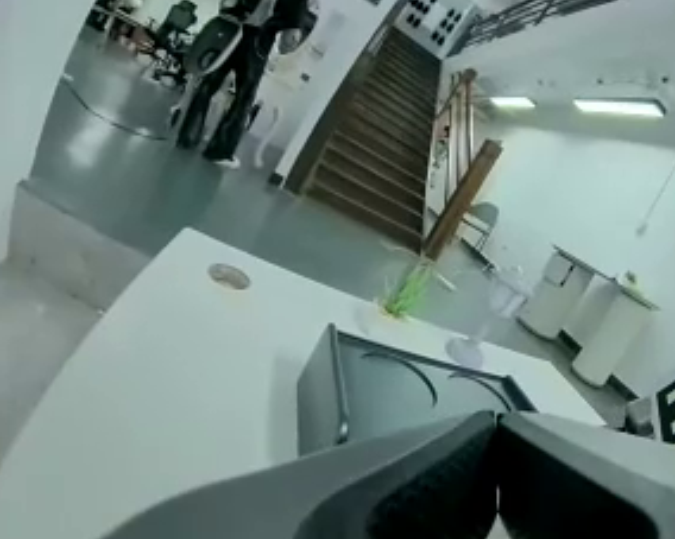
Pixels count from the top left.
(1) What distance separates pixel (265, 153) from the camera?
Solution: about 3.35 meters
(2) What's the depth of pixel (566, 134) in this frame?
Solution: about 3.52 meters
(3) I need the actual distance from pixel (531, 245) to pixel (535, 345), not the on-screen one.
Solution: about 1.56 meters
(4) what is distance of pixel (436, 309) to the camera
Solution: about 2.46 meters
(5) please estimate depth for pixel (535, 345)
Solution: about 2.49 meters
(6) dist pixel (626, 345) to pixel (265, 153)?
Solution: about 3.44 meters
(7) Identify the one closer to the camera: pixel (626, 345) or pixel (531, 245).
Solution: pixel (626, 345)
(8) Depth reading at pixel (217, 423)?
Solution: about 0.30 meters
